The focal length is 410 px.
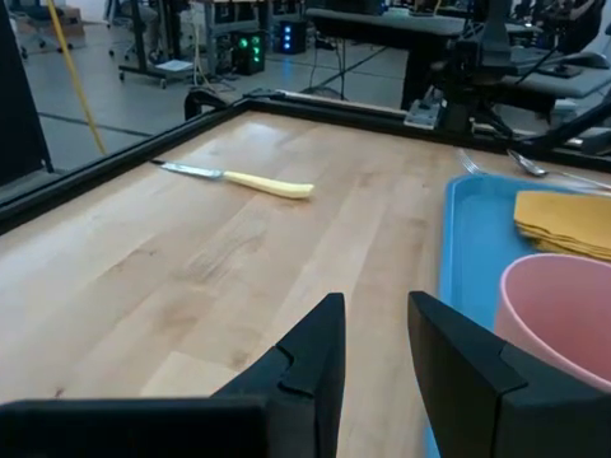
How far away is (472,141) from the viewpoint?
2.119ft

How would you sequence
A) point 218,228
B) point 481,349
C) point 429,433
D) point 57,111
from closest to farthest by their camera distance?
point 481,349, point 429,433, point 218,228, point 57,111

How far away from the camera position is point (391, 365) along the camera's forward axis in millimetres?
264

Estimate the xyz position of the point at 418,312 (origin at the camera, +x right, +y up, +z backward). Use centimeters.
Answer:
(2.6, -1.9, -9.3)

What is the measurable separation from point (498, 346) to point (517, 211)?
1.319 ft

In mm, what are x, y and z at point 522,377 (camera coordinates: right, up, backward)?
(33, -23, -60)

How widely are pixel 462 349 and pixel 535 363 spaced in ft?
0.04

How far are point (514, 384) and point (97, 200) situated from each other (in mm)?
455

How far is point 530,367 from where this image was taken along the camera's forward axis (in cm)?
6.3

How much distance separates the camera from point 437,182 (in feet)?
1.73

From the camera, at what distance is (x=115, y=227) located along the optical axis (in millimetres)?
396

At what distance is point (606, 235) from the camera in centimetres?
38.9

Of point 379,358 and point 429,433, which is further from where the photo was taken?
point 379,358

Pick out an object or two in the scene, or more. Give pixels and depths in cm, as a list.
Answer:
- cup (597, 317): 18.2 cm

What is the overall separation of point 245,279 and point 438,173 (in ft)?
1.10

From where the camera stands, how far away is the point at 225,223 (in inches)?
16.16

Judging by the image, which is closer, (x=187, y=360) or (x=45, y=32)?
(x=187, y=360)

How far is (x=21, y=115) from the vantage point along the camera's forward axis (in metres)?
2.16
